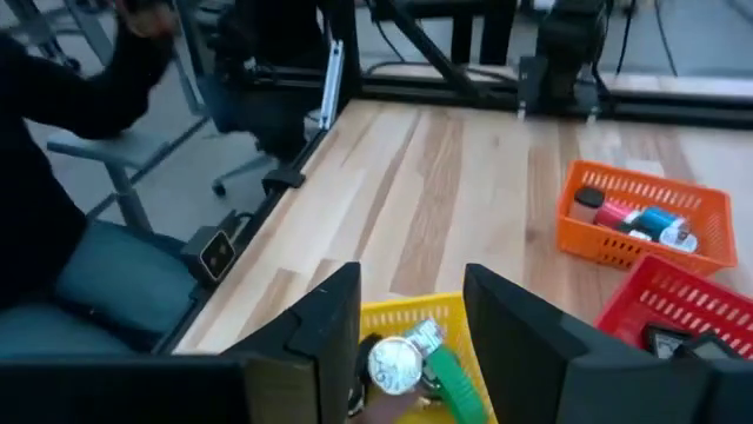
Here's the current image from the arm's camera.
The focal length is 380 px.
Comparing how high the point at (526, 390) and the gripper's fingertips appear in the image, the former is lower.
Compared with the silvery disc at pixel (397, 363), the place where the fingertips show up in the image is higher.
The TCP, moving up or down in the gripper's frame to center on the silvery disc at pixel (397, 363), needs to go 13.6 centimeters down.
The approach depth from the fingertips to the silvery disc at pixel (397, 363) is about 11.8 centimeters.
